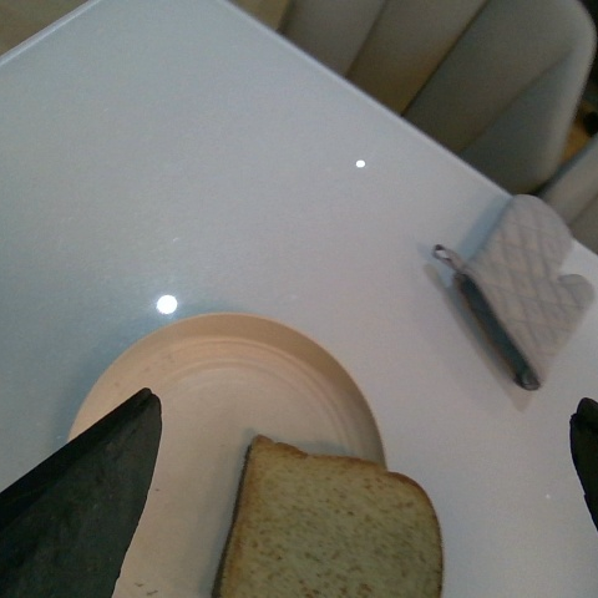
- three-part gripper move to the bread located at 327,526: Left: 0 inches / down: 8 inches / forward: 5 inches
